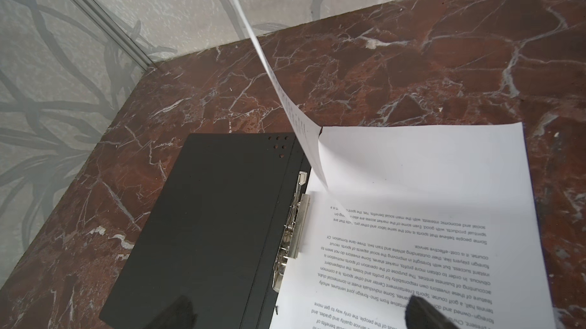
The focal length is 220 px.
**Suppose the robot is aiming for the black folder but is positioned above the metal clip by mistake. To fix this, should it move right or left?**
left

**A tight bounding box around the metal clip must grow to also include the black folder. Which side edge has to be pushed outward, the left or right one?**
left

